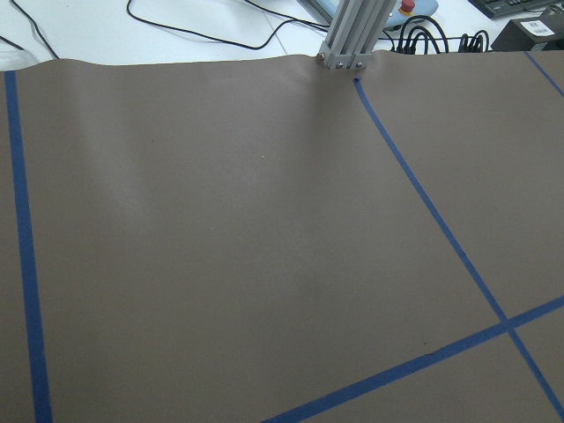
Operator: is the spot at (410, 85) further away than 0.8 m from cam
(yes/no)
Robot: no
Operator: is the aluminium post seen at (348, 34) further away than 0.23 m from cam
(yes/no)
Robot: yes
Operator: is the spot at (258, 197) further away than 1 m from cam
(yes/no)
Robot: no
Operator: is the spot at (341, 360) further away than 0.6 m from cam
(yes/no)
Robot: no
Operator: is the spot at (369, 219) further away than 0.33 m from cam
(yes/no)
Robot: yes
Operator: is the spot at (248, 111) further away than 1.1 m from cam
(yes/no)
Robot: no
